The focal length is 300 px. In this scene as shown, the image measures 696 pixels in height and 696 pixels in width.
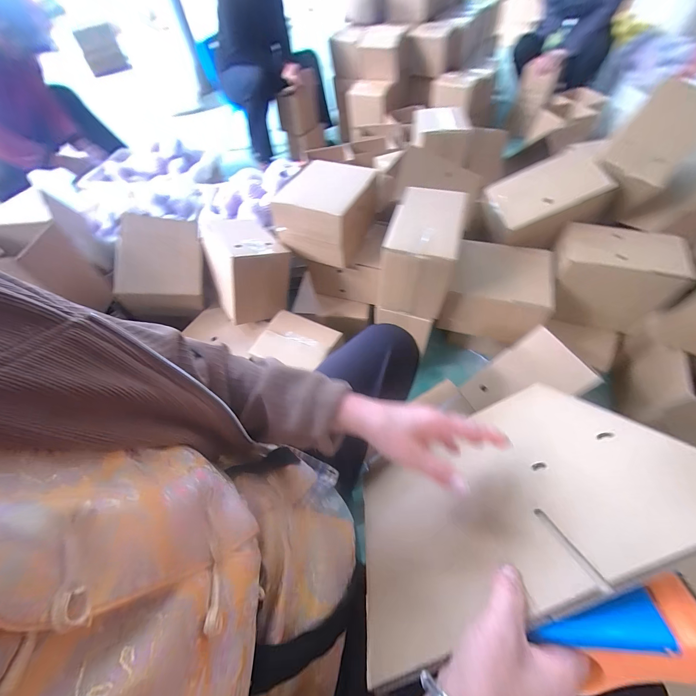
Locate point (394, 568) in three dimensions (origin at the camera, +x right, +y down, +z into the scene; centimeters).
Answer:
(5.1, 24.2, 32.9)

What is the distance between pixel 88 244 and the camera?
1.01m

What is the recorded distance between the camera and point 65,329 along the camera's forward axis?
0.18m

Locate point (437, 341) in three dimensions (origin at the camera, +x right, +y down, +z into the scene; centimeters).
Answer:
(30.6, -2.2, 102.8)

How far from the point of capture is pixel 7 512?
0.13 m

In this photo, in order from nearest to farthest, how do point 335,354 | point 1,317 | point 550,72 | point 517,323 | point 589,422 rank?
point 1,317 < point 589,422 < point 335,354 < point 517,323 < point 550,72

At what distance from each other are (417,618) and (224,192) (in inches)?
54.22

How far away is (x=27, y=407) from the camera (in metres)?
0.16

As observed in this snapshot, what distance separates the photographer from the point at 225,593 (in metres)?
0.19

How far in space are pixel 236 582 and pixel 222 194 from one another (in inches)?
51.00

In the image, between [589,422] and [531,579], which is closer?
[531,579]

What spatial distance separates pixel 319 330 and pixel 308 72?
182.7 cm

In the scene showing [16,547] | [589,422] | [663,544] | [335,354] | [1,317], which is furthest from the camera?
[335,354]

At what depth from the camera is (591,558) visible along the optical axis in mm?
238

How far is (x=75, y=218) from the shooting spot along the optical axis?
1046mm

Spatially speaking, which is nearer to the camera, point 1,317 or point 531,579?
point 1,317

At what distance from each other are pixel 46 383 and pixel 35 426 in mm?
23

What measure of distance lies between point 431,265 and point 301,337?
38.0 cm

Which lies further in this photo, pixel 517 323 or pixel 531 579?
pixel 517 323

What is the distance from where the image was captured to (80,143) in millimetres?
1616

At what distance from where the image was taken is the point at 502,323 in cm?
79.4

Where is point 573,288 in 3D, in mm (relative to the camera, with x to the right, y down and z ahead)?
(591, -157, 786)

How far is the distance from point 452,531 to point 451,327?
0.62m
